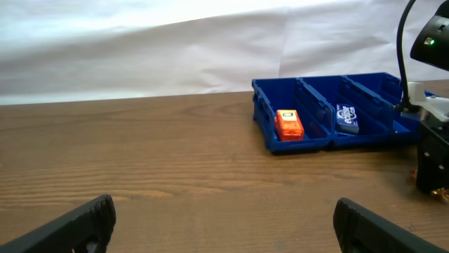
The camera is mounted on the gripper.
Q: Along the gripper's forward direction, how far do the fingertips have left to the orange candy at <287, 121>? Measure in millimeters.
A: 290
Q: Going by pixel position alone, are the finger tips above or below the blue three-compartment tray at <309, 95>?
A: Below.
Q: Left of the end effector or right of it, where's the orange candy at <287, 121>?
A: right
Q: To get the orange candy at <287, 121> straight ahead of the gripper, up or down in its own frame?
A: down
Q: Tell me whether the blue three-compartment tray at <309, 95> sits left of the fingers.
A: No.
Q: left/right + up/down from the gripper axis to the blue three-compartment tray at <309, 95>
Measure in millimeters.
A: 144 to the right; 60 down
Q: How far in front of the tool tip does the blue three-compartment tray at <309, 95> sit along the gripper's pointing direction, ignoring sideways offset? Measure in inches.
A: 13.3
